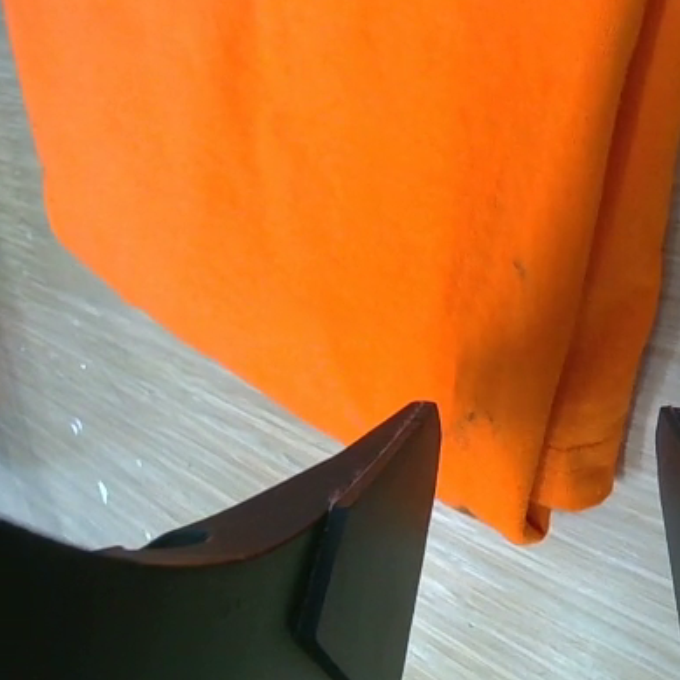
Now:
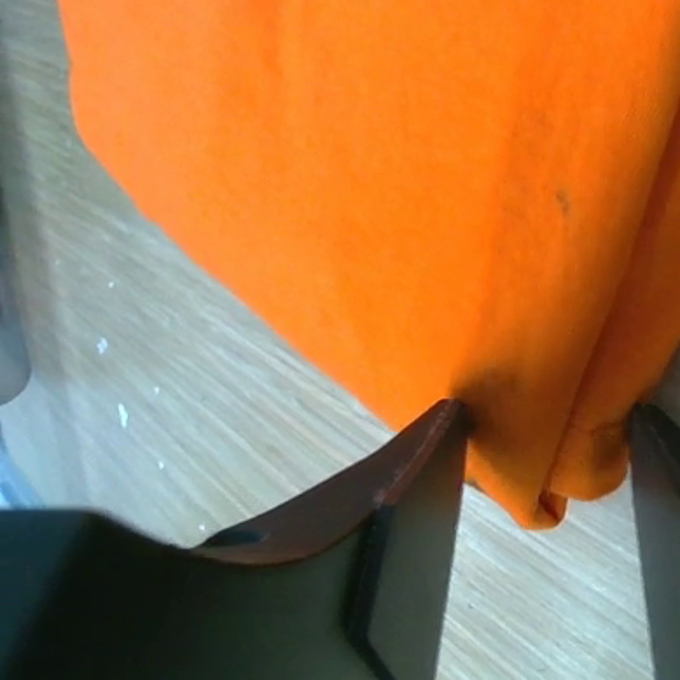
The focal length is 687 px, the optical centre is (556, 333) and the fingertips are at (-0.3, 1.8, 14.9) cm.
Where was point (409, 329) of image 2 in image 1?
[391, 382]
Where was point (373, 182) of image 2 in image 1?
[352, 263]
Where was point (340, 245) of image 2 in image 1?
[328, 318]
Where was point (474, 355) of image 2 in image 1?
[454, 400]
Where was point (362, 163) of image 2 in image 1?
[342, 247]
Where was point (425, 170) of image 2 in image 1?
[398, 250]
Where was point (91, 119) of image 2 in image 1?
[66, 217]
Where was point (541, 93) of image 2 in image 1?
[491, 182]
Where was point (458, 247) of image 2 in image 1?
[429, 307]
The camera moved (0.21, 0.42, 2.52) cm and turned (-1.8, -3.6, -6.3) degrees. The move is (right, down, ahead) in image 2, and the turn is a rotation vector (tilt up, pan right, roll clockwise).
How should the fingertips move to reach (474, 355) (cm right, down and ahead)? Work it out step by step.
In image 1: (454, 400)
Lens distortion: small
Corrected for the turn = (454, 400) rotated by (1.8, 3.6, 6.3) degrees = (492, 369)
Shift in x = 492 − 474 = 18 px
Pixels from centre = 492 − 556 = -64 px
Depth = (focal length × move right − pixels from centre × move ahead) ÷ shift = (687 × 0.21 − (-64) × 2.52) ÷ 18 = (144.27 − (-161.28)) ÷ 18 = 305.55 ÷ 18 = 17.0 cm
Right of the camera = (x − centre x) × depth ÷ focal length = (474 − 556) × 17.0 ÷ 687 = -2.0 cm
Down from the camera = (y − centre y) × depth ÷ focal length = (355 − 333) × 17.0 ÷ 687 = 0.5 cm
Offset = (right, down, depth) − fingertips = (-2.0, 0.5, 17.0) − (-0.3, 1.8, 14.9) = (-1.7, -1.3, 2.1) cm
Between the fingers? no
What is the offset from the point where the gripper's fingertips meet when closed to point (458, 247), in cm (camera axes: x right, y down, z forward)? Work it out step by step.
In image 1: (429, 307)
Lens distortion: small
Corrected for the turn = (429, 307) rotated by (1.8, 3.6, 6.3) degrees = (478, 274)
Shift in y = 274 − 247 = 27 px
Pixels from centre = 274 − 333 = -59 px
Depth = (focal length × move down − pixels from centre × move ahead) ÷ shift = (687 × 0.42 − (-59) × 2.52) ÷ 27 = (288.54 − (-148.68)) ÷ 27 = 437.22 ÷ 27 = 16.2 cm
Right of the camera = (x − centre x) × depth ÷ focal length = (458 − 556) × 16.2 ÷ 687 = -2.3 cm
Down from the camera = (y − centre y) × depth ÷ focal length = (247 − 333) × 16.2 ÷ 687 = -2.0 cm
Offset = (right, down, depth) − fingertips = (-2.3, -2.0, 16.2) − (-0.3, 1.8, 14.9) = (-2.0, -3.8, 1.3) cm
Between the fingers? no
